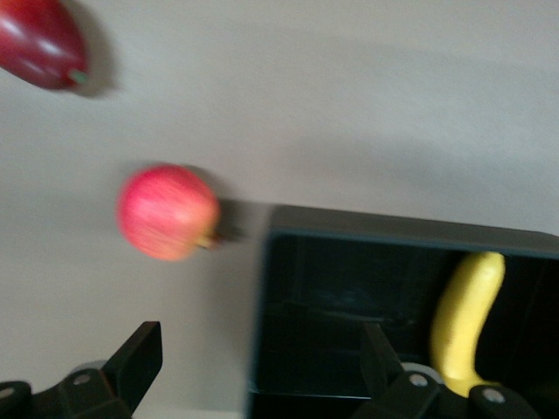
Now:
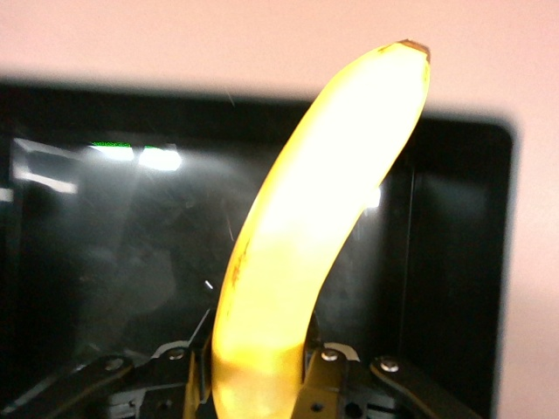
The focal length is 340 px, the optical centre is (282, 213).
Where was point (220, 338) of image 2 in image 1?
moved
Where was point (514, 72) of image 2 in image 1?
out of view
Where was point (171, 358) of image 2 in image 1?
on the gripper
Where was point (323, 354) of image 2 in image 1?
on the gripper
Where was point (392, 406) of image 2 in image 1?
on the gripper
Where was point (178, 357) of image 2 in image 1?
on the gripper
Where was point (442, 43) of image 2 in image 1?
out of view
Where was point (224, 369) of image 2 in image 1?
moved
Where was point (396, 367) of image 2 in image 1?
on the gripper
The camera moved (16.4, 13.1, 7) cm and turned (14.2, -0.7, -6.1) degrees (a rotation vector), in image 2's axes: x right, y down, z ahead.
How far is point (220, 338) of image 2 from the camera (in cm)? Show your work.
Match in image 1: it moved, so can't triangulate
Estimated depth: about 11.7 cm
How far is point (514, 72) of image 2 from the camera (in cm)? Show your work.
Match in image 1: out of view, so can't triangulate
Estimated depth: about 25.6 cm
